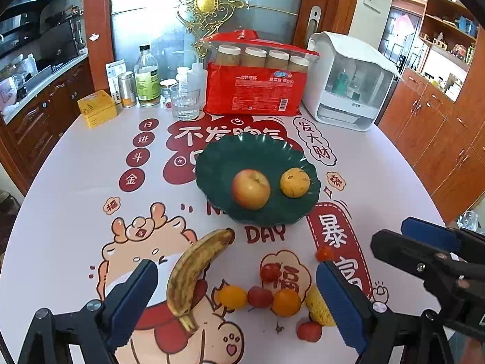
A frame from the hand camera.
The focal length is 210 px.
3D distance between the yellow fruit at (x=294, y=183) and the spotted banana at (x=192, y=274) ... 0.222 metres
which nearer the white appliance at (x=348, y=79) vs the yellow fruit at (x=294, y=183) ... The yellow fruit
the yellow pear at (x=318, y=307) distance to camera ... 0.221 metres
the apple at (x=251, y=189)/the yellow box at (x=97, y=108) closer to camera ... The apple
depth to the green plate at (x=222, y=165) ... 0.407 metres
